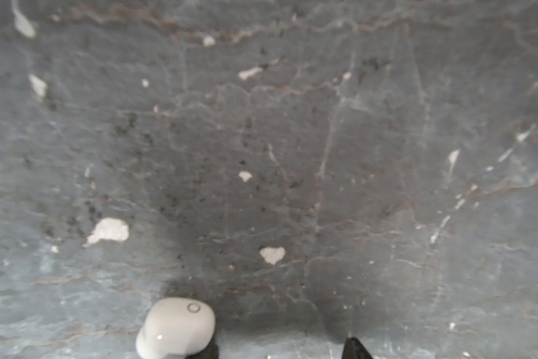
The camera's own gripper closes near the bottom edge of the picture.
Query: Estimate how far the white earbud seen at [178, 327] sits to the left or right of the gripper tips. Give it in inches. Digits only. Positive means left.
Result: 1.3
